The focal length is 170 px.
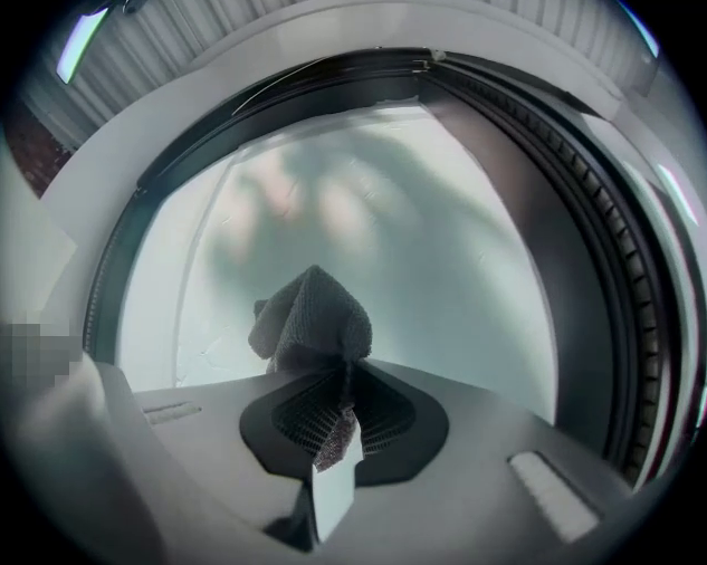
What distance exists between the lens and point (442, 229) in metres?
0.130

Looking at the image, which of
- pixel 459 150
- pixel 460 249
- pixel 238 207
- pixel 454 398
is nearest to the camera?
pixel 454 398

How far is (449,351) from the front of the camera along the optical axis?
0.332 feet

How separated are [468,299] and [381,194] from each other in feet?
0.403

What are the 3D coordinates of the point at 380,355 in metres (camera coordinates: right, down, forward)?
(0.018, 0.050, 0.109)

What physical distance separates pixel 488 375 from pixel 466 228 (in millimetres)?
118

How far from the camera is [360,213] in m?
0.150

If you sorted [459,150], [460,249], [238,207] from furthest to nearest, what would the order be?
1. [238,207]
2. [459,150]
3. [460,249]

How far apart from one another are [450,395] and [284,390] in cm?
7.4

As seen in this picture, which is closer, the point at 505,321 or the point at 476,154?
the point at 505,321

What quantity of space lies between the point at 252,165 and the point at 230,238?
0.523 ft

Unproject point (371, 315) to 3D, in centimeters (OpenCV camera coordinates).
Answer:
(1.3, 2.4, 11.9)

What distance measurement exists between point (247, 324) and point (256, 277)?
0.045 metres

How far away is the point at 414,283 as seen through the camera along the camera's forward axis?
121 millimetres

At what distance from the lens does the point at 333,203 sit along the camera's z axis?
161mm

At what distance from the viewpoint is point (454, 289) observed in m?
0.113

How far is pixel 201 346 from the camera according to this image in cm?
13.7

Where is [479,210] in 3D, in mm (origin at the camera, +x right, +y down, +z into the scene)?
(119, -67, 129)

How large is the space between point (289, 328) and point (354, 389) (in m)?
0.057

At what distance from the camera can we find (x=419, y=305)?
115mm

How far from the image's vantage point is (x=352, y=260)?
13.6cm

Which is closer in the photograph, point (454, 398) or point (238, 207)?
point (454, 398)

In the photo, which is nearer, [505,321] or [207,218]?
[505,321]
